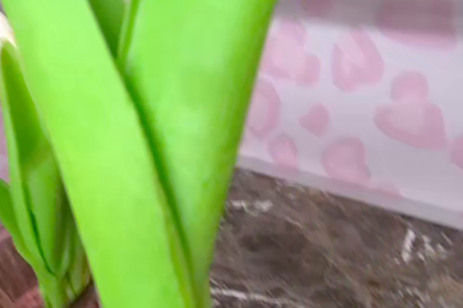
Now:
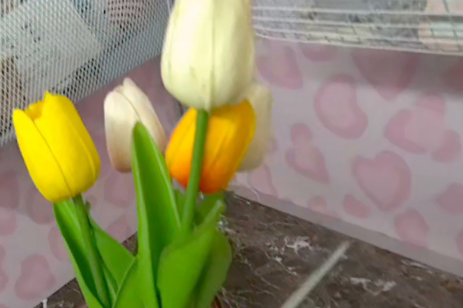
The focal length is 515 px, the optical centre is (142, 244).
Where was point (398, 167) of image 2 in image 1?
[268, 93]
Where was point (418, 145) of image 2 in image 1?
[284, 70]
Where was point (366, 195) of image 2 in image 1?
hidden
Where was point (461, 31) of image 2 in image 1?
out of view
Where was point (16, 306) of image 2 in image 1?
out of view
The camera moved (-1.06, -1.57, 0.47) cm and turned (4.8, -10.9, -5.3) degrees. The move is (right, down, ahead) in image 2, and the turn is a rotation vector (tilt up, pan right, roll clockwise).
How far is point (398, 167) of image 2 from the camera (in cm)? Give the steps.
Same point in image 1: (268, 93)
Lens distortion: small, but non-square pixels can throw off triangulation
Depth ≈ 56.1 cm
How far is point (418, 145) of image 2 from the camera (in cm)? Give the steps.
Same point in image 1: (284, 70)
Lens distortion: small, but non-square pixels can throw off triangulation
Depth ≈ 53.1 cm
